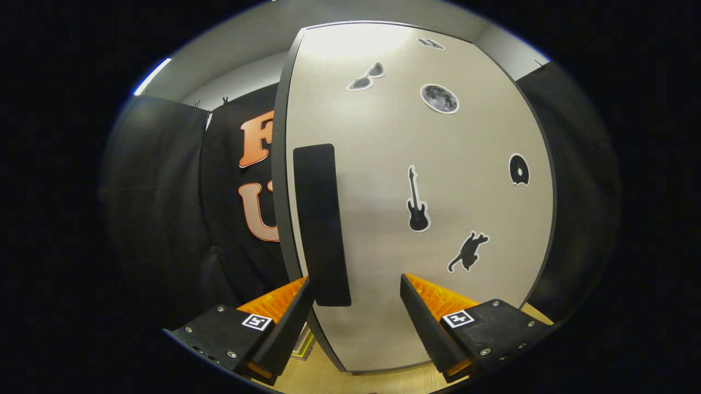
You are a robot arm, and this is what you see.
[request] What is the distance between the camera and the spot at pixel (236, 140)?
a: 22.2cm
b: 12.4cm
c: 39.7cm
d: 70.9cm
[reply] d
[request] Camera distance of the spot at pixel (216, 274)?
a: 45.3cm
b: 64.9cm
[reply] b
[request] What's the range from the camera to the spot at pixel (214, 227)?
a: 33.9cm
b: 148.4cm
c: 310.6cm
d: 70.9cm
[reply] d
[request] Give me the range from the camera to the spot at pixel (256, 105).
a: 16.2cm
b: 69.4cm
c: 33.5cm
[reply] b
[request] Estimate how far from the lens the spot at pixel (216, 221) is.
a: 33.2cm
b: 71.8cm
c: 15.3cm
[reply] b
